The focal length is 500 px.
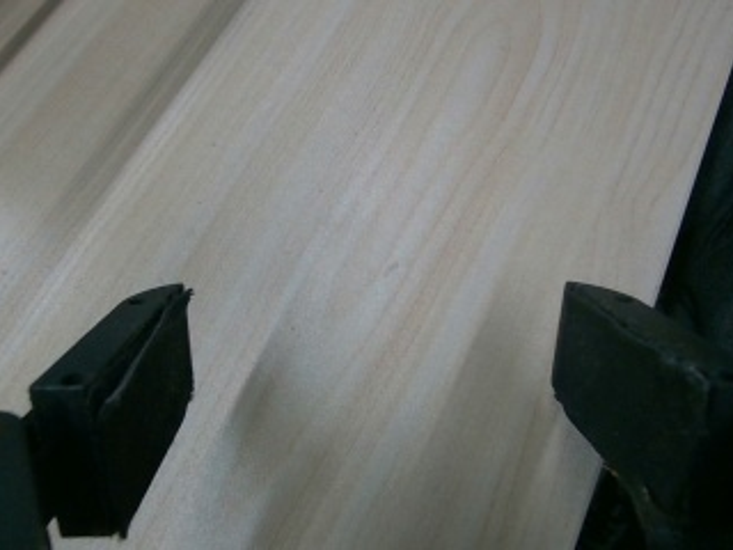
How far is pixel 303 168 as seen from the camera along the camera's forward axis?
0.456 feet

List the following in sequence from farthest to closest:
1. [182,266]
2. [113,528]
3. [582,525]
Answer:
[182,266], [582,525], [113,528]

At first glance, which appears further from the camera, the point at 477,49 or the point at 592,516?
the point at 477,49

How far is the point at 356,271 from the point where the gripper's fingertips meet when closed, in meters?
0.016

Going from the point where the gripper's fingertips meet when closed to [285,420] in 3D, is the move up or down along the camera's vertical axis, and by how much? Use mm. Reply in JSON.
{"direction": "down", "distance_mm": 27}

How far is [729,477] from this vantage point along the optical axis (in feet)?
0.210

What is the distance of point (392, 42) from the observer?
0.153 metres

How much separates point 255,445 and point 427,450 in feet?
0.127

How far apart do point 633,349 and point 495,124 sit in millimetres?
84

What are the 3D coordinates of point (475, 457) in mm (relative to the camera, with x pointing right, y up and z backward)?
(23, -39, -108)

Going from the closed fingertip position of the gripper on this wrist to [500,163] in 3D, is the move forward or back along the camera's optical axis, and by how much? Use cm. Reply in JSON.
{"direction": "forward", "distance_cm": 2.2}

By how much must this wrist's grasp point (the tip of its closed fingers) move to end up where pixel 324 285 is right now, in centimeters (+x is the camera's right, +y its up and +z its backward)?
(-1.4, 0.4, -1.3)

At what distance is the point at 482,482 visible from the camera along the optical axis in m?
0.106

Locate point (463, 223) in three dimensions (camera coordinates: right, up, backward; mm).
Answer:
(25, 13, -129)

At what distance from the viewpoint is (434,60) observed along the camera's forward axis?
0.149 meters

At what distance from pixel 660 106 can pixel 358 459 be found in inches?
4.75

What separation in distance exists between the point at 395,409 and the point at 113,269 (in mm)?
85

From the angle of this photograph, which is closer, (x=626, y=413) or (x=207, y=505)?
(x=626, y=413)

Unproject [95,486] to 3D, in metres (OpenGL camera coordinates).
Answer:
(-0.036, -0.028, -0.062)

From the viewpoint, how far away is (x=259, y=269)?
0.422 feet

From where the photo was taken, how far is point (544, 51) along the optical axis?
0.147m

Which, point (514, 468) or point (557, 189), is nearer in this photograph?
point (514, 468)

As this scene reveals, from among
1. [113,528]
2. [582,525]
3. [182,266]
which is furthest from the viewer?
[182,266]

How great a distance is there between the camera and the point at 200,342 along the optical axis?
0.401 feet

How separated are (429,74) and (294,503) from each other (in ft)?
0.398

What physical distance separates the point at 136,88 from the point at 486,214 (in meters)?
0.118

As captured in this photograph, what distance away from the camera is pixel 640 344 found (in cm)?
7.3
